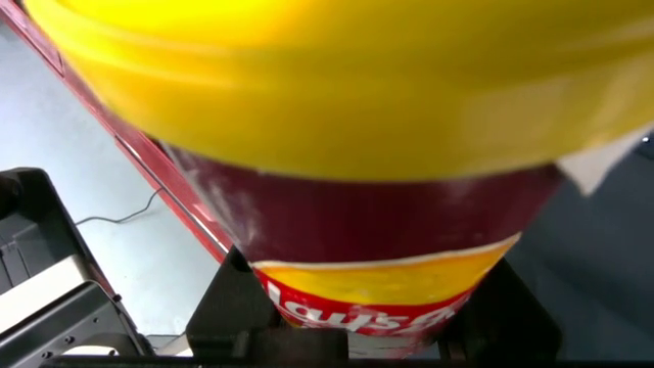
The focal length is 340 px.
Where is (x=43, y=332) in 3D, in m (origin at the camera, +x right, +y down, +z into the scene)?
(-0.355, 0.187, 0.424)

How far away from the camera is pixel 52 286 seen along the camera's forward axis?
1.437 ft

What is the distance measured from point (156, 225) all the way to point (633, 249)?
1407 millimetres

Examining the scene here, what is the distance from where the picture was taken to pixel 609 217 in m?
0.28

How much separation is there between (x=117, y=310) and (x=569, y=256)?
52.7 centimetres

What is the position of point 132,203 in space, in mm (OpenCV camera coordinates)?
(-788, 81, 1374)

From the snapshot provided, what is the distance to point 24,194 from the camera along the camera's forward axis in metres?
0.50

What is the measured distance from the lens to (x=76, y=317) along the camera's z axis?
1.439 ft

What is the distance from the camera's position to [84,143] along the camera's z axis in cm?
155.7

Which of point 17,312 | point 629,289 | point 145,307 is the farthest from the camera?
point 145,307

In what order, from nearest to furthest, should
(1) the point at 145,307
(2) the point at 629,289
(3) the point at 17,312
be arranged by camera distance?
1. (2) the point at 629,289
2. (3) the point at 17,312
3. (1) the point at 145,307

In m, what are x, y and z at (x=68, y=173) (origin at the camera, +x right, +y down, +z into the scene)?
(-1.140, -0.049, 1.493)

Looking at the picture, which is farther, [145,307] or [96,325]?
[145,307]

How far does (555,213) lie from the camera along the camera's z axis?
0.28 metres

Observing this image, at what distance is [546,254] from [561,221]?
0.119ft

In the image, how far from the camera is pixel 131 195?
1392 mm

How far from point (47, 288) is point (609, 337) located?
23.31 inches

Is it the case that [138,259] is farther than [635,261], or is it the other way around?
[138,259]

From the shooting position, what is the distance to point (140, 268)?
1.26 meters

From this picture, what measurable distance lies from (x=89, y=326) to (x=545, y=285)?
1.710 feet

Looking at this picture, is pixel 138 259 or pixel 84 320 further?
pixel 138 259

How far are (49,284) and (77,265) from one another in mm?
36

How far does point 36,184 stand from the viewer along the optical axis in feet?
1.70
